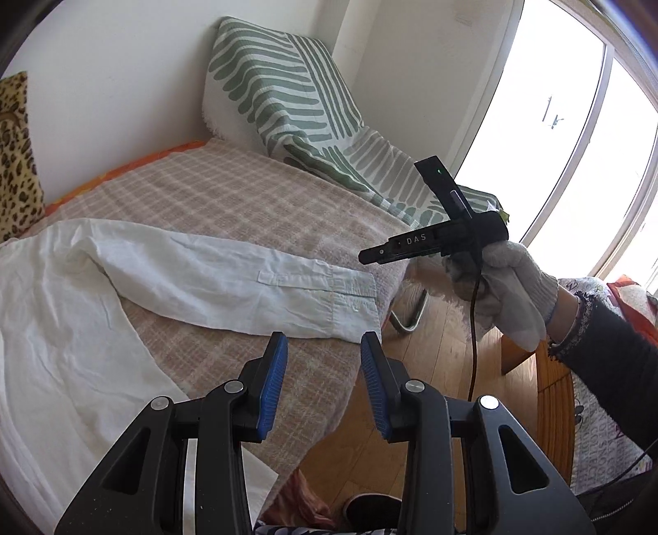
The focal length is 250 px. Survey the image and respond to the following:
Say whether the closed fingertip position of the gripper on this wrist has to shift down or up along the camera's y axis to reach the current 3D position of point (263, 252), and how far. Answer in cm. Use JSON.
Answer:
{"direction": "up", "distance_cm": 6.3}

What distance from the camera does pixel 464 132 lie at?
958 millimetres

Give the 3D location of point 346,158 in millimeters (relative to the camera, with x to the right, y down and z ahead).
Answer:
(74, -396, 811)

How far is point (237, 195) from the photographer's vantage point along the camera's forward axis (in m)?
0.425

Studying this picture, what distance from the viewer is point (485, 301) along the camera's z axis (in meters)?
0.234

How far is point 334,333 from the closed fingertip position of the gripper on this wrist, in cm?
14.0

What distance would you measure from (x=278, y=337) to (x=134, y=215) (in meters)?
0.390

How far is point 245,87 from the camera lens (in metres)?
0.531

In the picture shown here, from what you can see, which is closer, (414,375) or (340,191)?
(340,191)

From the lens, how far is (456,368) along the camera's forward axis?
76.1cm

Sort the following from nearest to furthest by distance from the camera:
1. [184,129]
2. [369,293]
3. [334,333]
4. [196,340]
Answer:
[196,340]
[334,333]
[369,293]
[184,129]

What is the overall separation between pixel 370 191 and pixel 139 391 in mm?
551

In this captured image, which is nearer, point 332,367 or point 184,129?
point 332,367

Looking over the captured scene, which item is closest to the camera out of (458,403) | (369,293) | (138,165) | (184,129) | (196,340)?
(458,403)

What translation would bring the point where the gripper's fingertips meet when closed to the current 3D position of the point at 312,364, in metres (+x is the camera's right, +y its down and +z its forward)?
(-0.012, 0.054, 0.106)

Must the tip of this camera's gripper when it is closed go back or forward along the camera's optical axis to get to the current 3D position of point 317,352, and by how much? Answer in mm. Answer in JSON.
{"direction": "forward", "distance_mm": 117}

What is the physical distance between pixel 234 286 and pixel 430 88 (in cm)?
126.1

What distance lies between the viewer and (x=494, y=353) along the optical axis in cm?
85.2

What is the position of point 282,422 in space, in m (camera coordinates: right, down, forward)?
(-0.036, 0.128, 0.188)

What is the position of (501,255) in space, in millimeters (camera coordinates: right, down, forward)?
(177, -18, 208)

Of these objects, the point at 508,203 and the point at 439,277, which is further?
the point at 508,203

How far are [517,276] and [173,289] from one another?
15.07 inches

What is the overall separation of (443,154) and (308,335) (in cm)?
118.3

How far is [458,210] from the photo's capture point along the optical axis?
0.741 feet

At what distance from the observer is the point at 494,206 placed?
78.8 cm

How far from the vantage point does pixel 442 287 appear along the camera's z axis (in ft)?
1.708

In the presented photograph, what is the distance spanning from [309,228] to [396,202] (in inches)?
20.27
